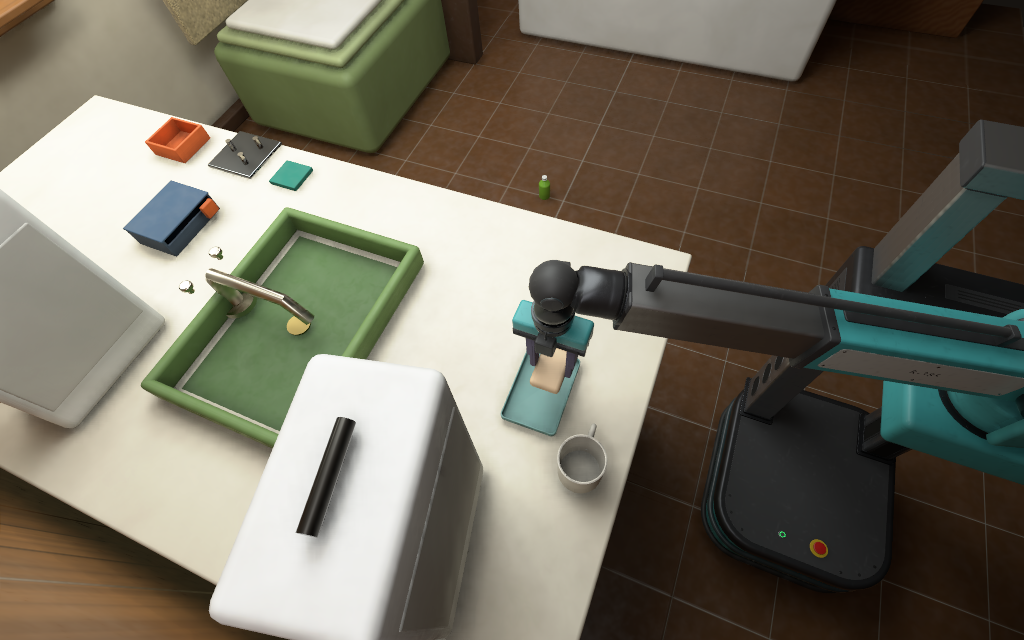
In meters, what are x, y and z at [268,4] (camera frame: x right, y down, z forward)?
(-1.214, -1.573, 2.523)

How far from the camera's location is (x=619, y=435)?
3.349 ft

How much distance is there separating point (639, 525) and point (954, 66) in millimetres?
3168

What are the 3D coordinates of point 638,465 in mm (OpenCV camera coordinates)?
(461, 531, 1846)

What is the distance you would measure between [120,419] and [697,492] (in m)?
1.702

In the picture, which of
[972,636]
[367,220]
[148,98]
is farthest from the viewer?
[148,98]

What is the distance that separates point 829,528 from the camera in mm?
1458

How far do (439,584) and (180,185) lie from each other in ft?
4.183

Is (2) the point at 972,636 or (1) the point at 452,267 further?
(2) the point at 972,636

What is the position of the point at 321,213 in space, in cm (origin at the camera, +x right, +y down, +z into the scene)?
(-51.9, -29.0, 137.9)

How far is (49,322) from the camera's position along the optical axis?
0.974 meters

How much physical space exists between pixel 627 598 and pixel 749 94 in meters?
2.656

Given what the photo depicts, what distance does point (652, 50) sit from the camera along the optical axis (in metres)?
3.001

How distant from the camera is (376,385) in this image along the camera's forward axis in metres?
0.604

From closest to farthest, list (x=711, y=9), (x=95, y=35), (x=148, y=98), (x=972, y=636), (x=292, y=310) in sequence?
(x=292, y=310) → (x=972, y=636) → (x=95, y=35) → (x=148, y=98) → (x=711, y=9)

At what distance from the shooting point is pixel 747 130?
2.694 m

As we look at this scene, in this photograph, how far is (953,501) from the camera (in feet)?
5.650

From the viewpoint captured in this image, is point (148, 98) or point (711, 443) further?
point (148, 98)

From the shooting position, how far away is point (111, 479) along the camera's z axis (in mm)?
1038

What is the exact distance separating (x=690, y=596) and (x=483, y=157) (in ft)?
7.186

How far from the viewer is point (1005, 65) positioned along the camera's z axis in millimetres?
2833

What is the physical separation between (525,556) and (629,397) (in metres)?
0.375

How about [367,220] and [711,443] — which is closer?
[367,220]
